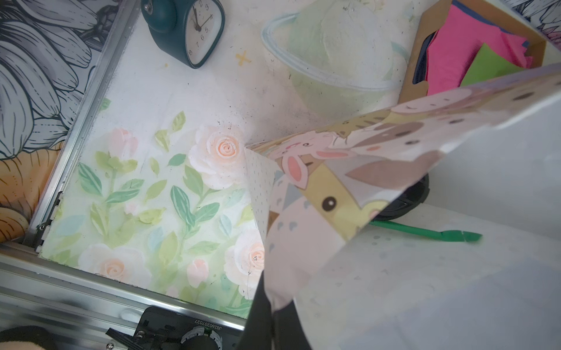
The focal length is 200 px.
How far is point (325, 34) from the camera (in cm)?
32.6
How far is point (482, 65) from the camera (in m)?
0.332
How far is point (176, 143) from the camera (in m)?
0.291
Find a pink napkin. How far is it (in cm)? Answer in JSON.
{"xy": [458, 40], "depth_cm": 32.3}
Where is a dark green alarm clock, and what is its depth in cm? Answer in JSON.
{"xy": [185, 23], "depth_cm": 21.6}
